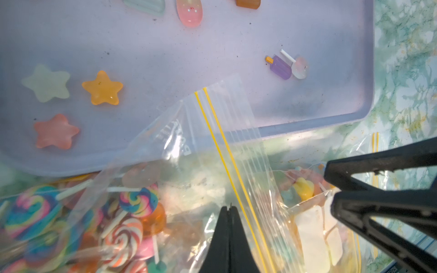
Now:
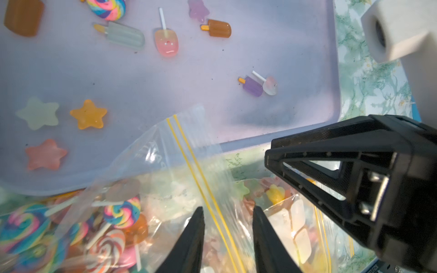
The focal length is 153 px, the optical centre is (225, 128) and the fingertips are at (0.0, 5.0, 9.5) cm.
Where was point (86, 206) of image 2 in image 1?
[101, 192]
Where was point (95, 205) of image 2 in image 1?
[110, 191]
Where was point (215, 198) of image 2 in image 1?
[247, 189]
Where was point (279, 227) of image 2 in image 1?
[311, 224]
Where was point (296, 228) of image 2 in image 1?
[328, 227]
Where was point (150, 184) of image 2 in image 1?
[169, 170]
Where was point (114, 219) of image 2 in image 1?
[131, 207]
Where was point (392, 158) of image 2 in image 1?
out of view
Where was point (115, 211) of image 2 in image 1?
[132, 198]
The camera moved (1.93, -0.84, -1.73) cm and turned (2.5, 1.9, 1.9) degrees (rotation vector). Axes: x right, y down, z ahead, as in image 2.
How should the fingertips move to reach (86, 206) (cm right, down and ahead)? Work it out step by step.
Match in image 1: (101, 192)
Lens distortion: small
Corrected for the turn = (101, 192) rotated by (-2.5, -1.9, -1.9) degrees = (92, 206)
Parallax in x = 92 - 86 = 6 px, too small to triangulate
Depth ≈ 11.4 cm
Right of the camera ≈ -10.4 cm
Down from the camera ≈ 5.5 cm
From the fingertips = (right, down, depth) - fingertips = (-10.4, 5.5, 11.4) - (0.0, 5.0, 9.5) = (-10.4, 0.5, 1.9) cm
Would the fingertips close on that exact spot? no
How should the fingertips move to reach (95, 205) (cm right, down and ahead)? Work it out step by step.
Match in image 1: (110, 191)
Lens distortion: small
Corrected for the turn = (110, 191) rotated by (-2.5, -1.9, -1.9) degrees = (102, 205)
Parallax in x = 102 - 95 = 7 px, too small to triangulate
Depth ≈ 11.6 cm
Right of the camera ≈ -9.9 cm
Down from the camera ≈ 5.5 cm
From the fingertips = (right, down, depth) - fingertips = (-9.9, 5.5, 11.6) - (0.0, 5.0, 9.5) = (-9.9, 0.5, 2.1) cm
Would the fingertips close on that exact spot? no
